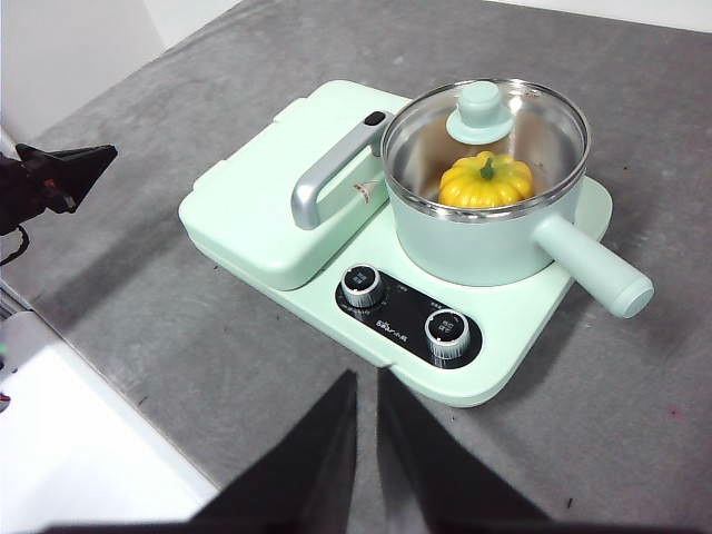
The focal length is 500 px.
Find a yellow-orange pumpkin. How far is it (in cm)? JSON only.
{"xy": [484, 183], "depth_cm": 41.3}
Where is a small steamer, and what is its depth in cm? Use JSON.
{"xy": [477, 240], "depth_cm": 36.9}
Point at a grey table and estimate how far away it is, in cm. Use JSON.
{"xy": [167, 355], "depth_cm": 49.4}
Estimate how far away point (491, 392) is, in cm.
36.4
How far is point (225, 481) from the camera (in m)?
0.41
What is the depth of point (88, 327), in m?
0.54
